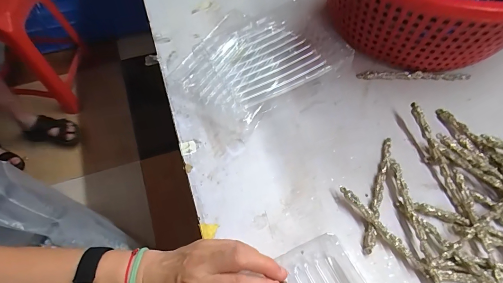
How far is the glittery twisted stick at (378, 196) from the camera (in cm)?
34.7
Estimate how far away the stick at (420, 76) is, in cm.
42.0
